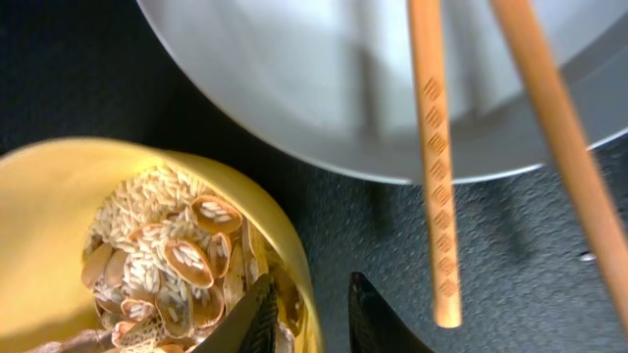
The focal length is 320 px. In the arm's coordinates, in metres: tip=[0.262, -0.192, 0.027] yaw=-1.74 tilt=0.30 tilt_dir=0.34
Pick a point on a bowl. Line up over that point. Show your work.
Bowl: at (62, 173)
Going straight down, the gripper lands at: (325, 245)
Error right in the picture ≈ -0.079 m
Error up in the picture ≈ 0.033 m
Picture right, in the arm's axes = (cos(yaw), sin(yaw)) = (cos(-1.74), sin(-1.74)) = (-0.168, -0.986)
Picture up, in the arm's axes = (-sin(yaw), cos(yaw)) = (0.986, -0.168)
Move = error right * picture right + error up * picture up = -0.079 * (-0.168, -0.986) + 0.033 * (0.986, -0.168) = (0.046, 0.072) m
New position = tip + move = (0.262, -0.192) + (0.046, 0.072) = (0.308, -0.120) m
Length of the move = sqrt(0.046^2 + 0.072^2) = 0.085 m
Lined up before moving (within 0.02 m)? 0.085 >= 0.02, so no
